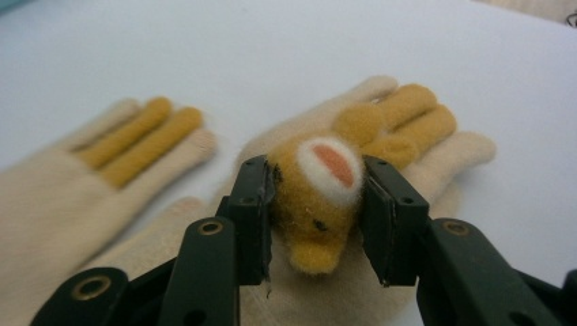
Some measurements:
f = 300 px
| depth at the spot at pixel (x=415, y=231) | 3 in. |
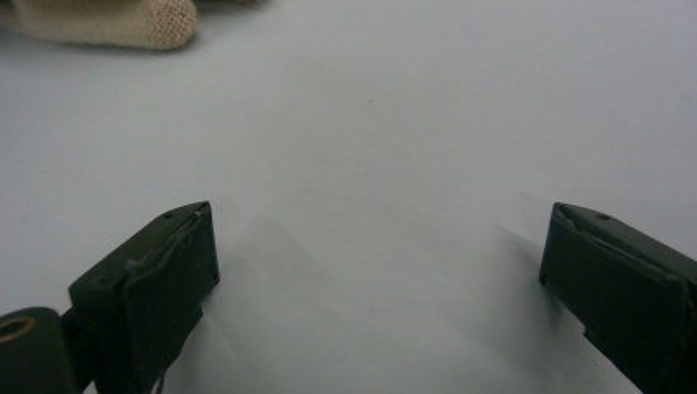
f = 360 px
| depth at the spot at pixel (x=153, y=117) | 5 in. |
